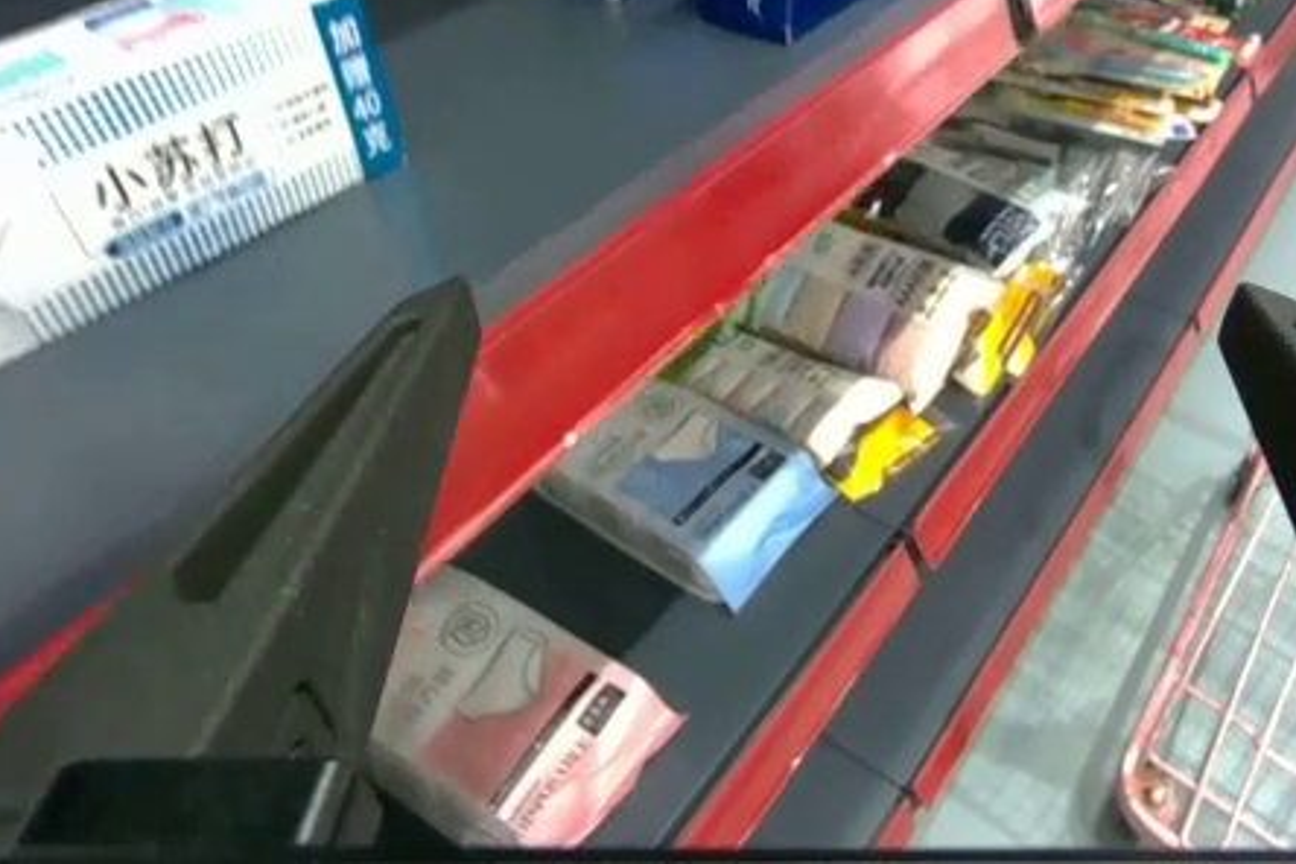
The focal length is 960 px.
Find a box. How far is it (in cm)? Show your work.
Pixel: (89, 153)
Endpoints: (19, 37), (144, 294)
Size in pixels = √((144 - 19)² + (294 - 37)²) = 286 px
Real size ≈ 6.6 cm
Depth = focal length · real size / size in pixels = 960 · 6.6 / 286 = 22.2 cm
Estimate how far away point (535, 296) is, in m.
0.243
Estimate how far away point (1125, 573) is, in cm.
127.1
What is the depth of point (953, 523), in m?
0.744
